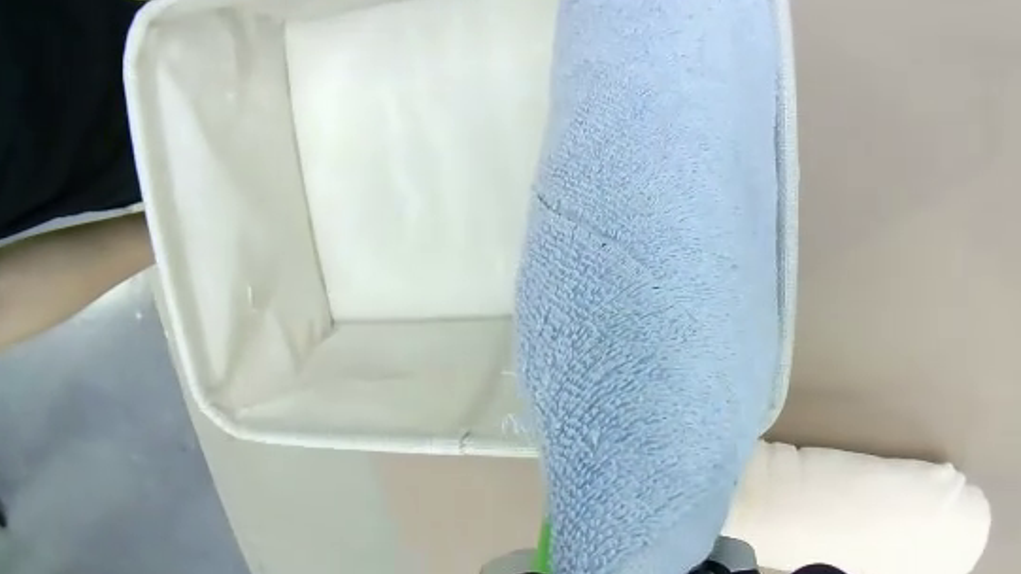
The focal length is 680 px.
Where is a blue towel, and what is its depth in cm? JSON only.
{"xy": [648, 312], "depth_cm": 11.6}
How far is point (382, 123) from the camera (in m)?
0.390
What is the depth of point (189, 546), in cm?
195.7
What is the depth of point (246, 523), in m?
1.811
